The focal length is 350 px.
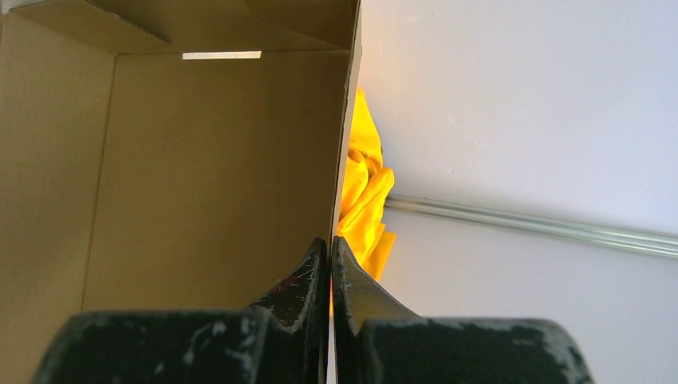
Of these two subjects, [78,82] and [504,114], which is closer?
[78,82]

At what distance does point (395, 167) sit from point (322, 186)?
576mm

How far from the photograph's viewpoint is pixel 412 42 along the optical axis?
529 millimetres

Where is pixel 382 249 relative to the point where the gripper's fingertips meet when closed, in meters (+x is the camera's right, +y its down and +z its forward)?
(0.096, 0.096, 0.587)

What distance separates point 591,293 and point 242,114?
2.294 ft

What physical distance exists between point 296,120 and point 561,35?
438mm

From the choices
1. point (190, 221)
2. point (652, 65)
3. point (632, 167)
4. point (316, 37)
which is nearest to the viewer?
point (316, 37)

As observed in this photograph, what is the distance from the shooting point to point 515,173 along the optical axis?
652 mm

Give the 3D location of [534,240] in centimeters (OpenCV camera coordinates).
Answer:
(40.3, 9.5, 70.8)

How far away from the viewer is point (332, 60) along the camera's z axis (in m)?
0.20

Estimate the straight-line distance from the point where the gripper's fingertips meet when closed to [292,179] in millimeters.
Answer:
64

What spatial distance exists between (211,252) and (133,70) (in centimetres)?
13.4

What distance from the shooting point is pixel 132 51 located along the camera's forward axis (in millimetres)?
225

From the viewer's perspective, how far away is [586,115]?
1.707 ft

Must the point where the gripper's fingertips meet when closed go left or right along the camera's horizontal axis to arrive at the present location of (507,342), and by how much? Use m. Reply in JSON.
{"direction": "right", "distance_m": 0.019}

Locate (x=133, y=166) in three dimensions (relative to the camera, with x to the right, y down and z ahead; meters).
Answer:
(-0.135, -0.019, 0.225)

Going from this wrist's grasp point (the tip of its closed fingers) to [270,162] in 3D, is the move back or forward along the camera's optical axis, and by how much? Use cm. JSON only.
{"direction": "forward", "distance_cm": 5.5}

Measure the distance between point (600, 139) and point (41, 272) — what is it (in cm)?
69.7

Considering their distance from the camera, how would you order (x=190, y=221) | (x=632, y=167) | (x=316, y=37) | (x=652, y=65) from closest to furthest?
(x=316, y=37), (x=190, y=221), (x=652, y=65), (x=632, y=167)

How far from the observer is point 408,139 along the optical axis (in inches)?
26.84

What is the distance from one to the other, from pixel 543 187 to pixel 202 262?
65.1cm

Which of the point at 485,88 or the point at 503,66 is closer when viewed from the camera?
the point at 503,66

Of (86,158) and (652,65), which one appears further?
(652,65)

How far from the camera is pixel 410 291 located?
2.261 feet

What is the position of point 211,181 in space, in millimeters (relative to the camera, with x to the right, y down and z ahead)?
(-78, -8, 212)

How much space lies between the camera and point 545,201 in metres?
0.68

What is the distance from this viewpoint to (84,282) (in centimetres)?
23.1
